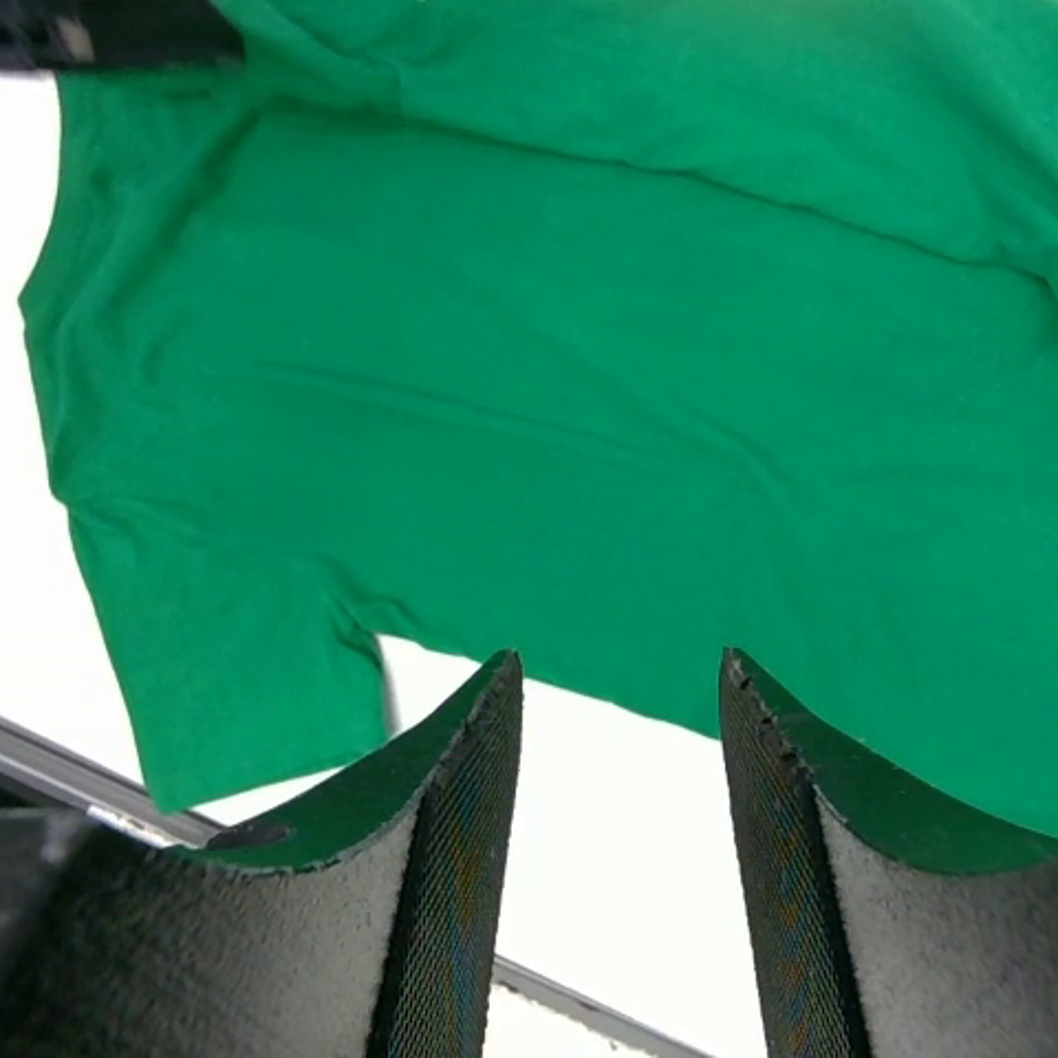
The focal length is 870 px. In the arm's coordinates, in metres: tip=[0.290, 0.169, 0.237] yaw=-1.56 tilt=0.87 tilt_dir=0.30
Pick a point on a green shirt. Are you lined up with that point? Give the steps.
Green shirt: at (679, 375)
Going straight down, the gripper lands at: (797, 562)
Gap right in the image ≈ -0.049 m
Gap up in the image ≈ 0.078 m
Image right, in the arm's axes = (cos(yaw), sin(yaw)) = (cos(-1.56), sin(-1.56)) = (0.011, -1.000)
Image up, in the arm's axes = (-sin(yaw), cos(yaw)) = (1.000, 0.011)
Move = gap right × image right + gap up × image up = -0.049 × (0.011, -1.000) + 0.078 × (1.000, 0.011) = (0.077, 0.050) m
Goal = tip + move = (0.290, 0.169) + (0.077, 0.050) = (0.367, 0.219) m
Distance to move = √(0.077² + 0.050²) = 0.092 m
Lined up (within 0.02 m)? 0.092 ≥ 0.02, so no
